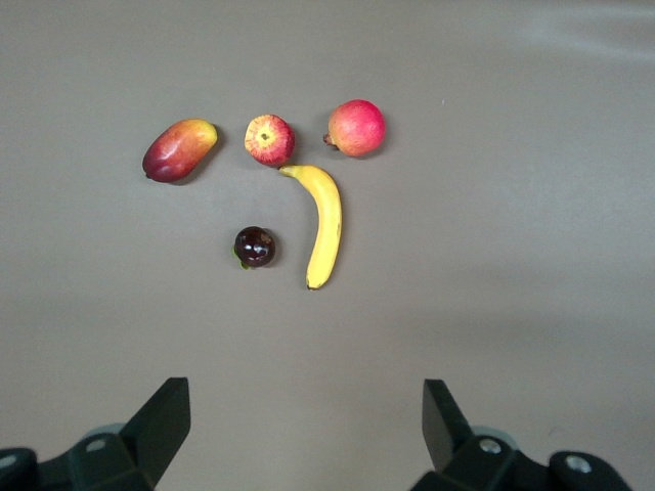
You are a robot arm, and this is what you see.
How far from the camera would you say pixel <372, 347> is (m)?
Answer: Around 0.617 metres.
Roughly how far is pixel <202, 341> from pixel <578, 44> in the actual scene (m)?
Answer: Around 0.721 metres.
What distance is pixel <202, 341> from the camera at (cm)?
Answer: Around 63.8 centimetres.
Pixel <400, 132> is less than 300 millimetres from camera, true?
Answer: Nope.
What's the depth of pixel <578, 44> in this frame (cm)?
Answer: Around 56.5 centimetres.
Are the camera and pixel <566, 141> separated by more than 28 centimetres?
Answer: Yep.
